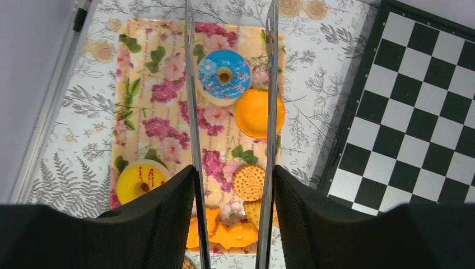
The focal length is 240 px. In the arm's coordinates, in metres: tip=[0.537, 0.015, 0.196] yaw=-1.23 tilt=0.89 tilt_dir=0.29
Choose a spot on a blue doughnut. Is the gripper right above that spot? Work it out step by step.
Blue doughnut: at (224, 75)
Spot straight below the gripper: (229, 153)
Gap right in the picture ≈ -0.007 m
Gap up in the picture ≈ 0.095 m
Picture right, in the arm's axes = (cos(yaw), sin(yaw)) = (cos(-1.23), sin(-1.23)) = (0.334, -0.942)
Picture up, in the arm's axes = (-sin(yaw), cos(yaw)) = (0.942, 0.334)
Move = gap right * picture right + gap up * picture up = -0.007 * (0.334, -0.942) + 0.095 * (0.942, 0.334) = (0.087, 0.038) m
New position = tip + move = (0.537, 0.015) + (0.087, 0.038) = (0.624, 0.053) m
Length of the move = sqrt(0.087^2 + 0.038^2) = 0.095 m
Lined up (within 0.02 m)? 0.095 >= 0.02, so no
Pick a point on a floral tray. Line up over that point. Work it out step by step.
Floral tray: at (163, 72)
Spot straight below the gripper: (229, 153)
Gap right in the picture ≈ -0.087 m
Gap up in the picture ≈ 0.106 m
Picture right, in the arm's axes = (cos(yaw), sin(yaw)) = (cos(-1.23), sin(-1.23)) = (0.334, -0.942)
Picture up, in the arm's axes = (-sin(yaw), cos(yaw)) = (0.942, 0.334)
Move = gap right * picture right + gap up * picture up = -0.087 * (0.334, -0.942) + 0.106 * (0.942, 0.334) = (0.071, 0.117) m
New position = tip + move = (0.537, 0.015) + (0.071, 0.117) = (0.608, 0.132) m
Length of the move = sqrt(0.071^2 + 0.117^2) = 0.137 m
Lined up before the move (within 0.02 m)? 0.137 >= 0.02, so no
